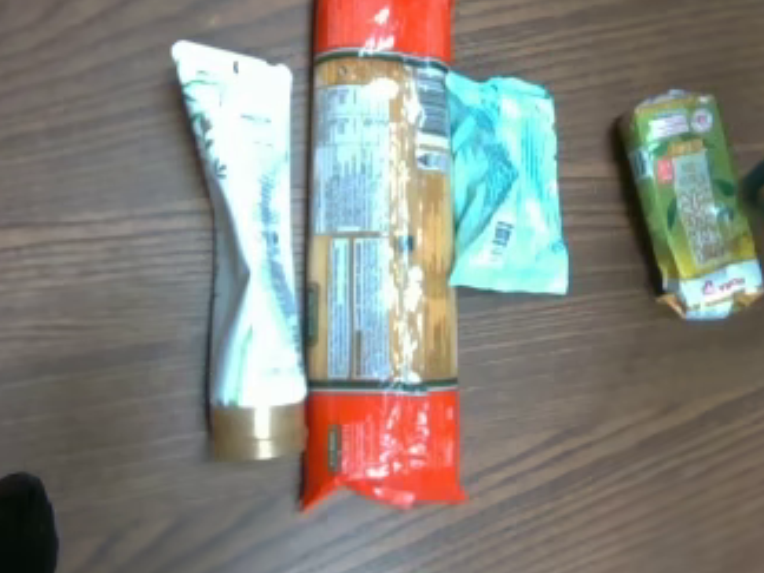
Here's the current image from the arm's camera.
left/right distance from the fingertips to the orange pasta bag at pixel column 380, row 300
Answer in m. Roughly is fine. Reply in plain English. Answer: The lateral move that lines the hand up with the orange pasta bag is 0.03 meters to the left.
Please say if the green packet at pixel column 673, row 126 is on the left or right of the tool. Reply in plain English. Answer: With respect to the fingers, the green packet is located on the right.
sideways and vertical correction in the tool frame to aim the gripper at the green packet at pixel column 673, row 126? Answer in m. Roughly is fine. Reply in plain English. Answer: To center the green packet at pixel column 673, row 126 on the tool axis, the gripper moves 0.14 meters to the right and 0.07 meters down.
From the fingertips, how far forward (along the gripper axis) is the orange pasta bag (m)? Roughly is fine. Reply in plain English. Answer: Along where the gripper points, the separation between its tips and the orange pasta bag is 0.28 meters.
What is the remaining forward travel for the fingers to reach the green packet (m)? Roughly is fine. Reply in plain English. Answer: The axial distance from the jaws to the green packet is 0.38 meters.
